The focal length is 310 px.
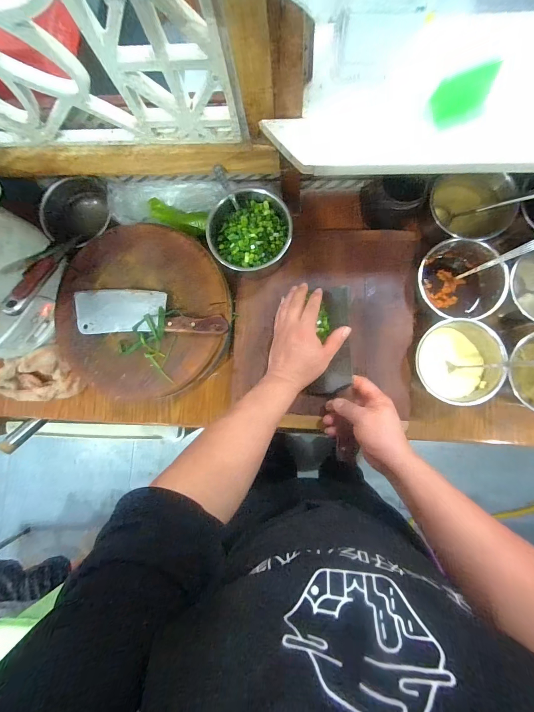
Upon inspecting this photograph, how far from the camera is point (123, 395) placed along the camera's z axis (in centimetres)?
53.3

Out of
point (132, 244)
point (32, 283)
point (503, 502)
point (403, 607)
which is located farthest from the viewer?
point (503, 502)

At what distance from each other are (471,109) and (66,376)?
724 mm

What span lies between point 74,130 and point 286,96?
1.054 ft

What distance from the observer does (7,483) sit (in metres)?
1.426

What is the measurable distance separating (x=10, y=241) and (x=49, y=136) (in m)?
0.162

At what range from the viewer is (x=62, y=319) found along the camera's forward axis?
1.792 feet

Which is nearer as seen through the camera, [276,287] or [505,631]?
[505,631]

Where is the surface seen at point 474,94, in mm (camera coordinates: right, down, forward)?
(225, -284, 327)

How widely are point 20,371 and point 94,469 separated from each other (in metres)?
0.988

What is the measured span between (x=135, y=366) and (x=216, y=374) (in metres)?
0.143

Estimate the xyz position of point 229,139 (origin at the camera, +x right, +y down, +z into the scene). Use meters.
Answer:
(-0.052, -0.305, 0.433)

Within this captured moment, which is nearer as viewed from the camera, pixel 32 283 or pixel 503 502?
pixel 32 283

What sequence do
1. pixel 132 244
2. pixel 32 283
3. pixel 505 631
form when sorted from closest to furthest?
pixel 505 631 → pixel 32 283 → pixel 132 244

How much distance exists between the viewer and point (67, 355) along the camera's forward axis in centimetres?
55.5

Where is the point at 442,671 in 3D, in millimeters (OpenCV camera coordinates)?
(109, 195, 199)

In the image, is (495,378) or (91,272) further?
(91,272)

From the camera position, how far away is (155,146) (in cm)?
45.6

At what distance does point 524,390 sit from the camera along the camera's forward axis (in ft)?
1.697

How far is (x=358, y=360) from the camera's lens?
1.767 ft

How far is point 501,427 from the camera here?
54.5cm

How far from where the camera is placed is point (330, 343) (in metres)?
0.492

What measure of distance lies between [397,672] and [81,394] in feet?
2.025
